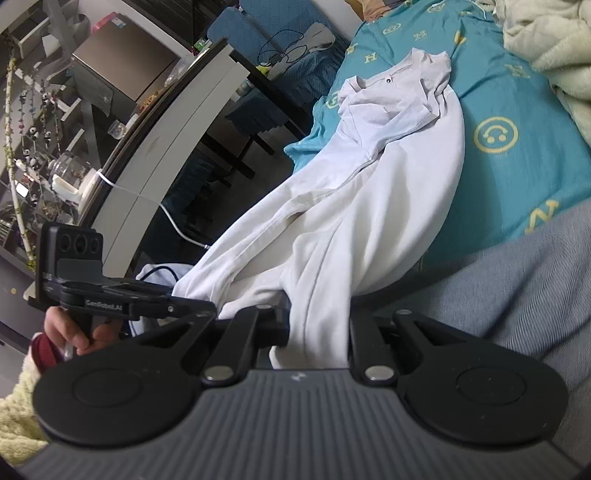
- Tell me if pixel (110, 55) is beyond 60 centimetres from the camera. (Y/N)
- Y
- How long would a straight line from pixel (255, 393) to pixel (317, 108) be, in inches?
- about 31.2 inches
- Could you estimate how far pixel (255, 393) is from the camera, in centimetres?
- about 5.0 centimetres
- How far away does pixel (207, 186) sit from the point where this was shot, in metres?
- about 2.243 metres
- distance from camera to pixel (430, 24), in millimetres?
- about 569 millimetres
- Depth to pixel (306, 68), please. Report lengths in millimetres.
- about 1150 millimetres
